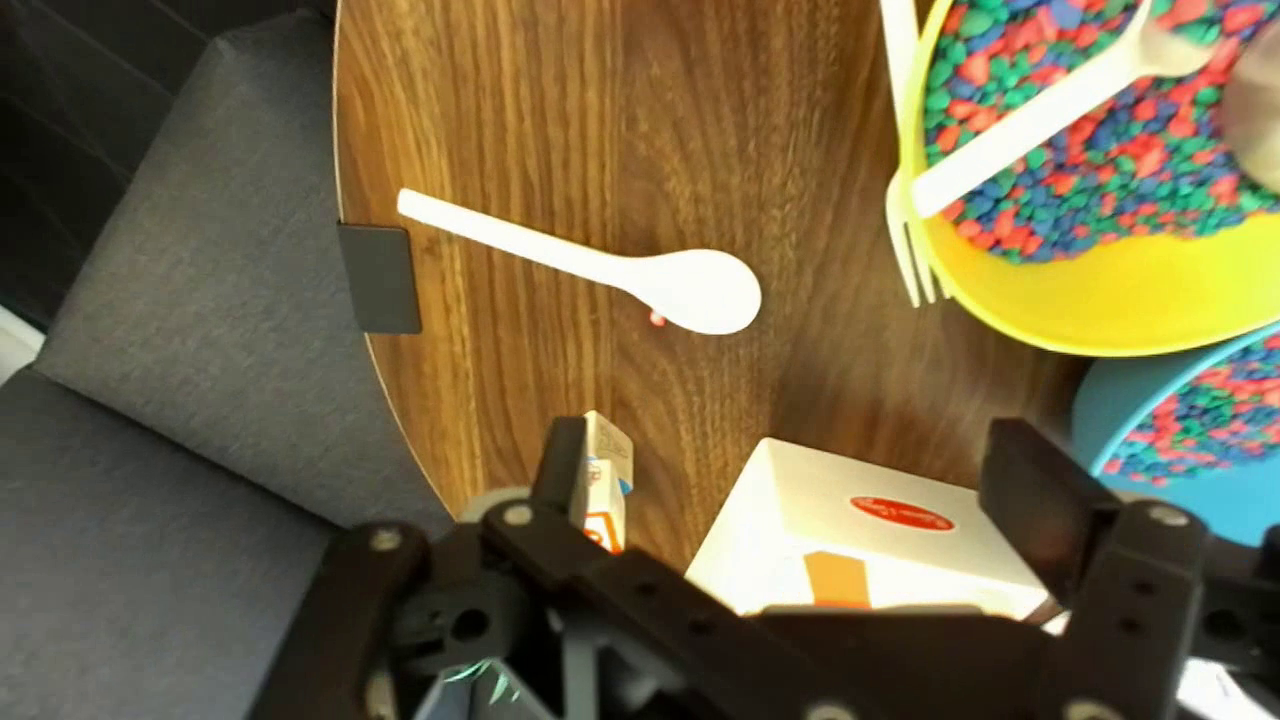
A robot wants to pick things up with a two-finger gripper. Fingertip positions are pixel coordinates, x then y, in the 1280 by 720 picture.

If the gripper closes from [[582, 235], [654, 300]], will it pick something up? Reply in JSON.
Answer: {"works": false, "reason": "too_narrow"}

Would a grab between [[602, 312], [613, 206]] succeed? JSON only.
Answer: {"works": true}

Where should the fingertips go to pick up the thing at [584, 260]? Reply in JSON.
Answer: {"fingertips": [[611, 319], [631, 208]]}

